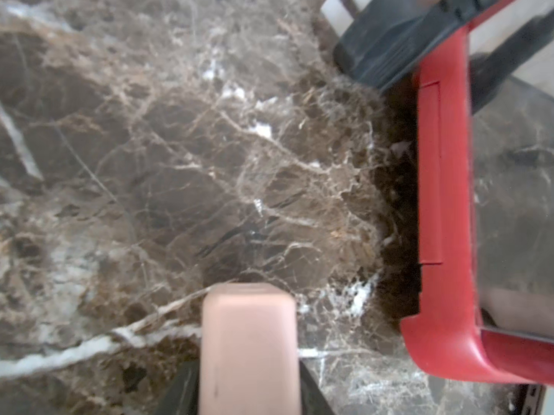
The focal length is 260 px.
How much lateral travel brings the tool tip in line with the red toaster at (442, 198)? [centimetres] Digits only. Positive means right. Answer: 9.2
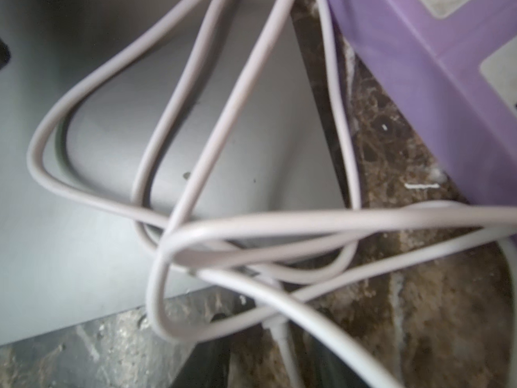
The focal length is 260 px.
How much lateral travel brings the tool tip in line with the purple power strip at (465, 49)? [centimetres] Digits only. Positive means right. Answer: 5.5
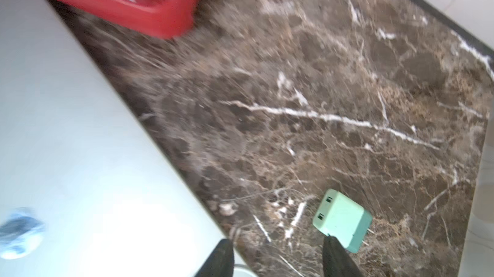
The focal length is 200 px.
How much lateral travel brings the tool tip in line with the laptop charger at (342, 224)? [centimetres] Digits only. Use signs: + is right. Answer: 6.2
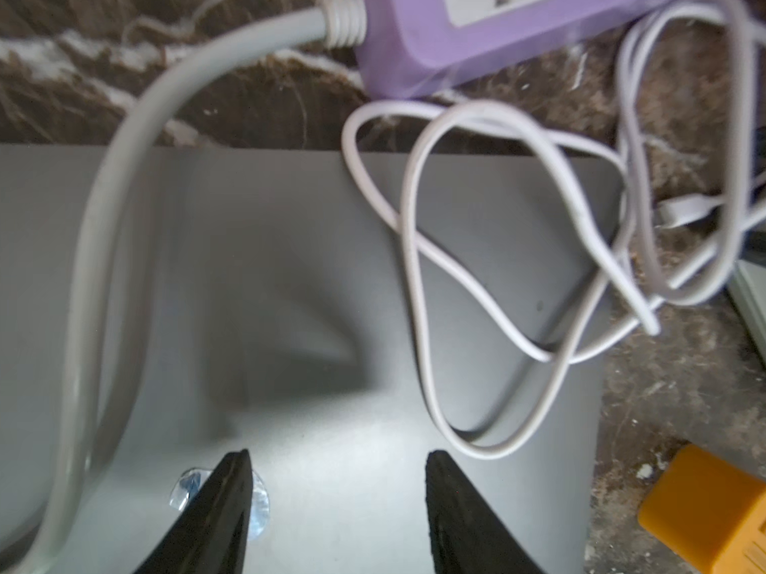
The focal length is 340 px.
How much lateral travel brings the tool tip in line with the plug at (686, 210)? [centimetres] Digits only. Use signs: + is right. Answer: 15.4
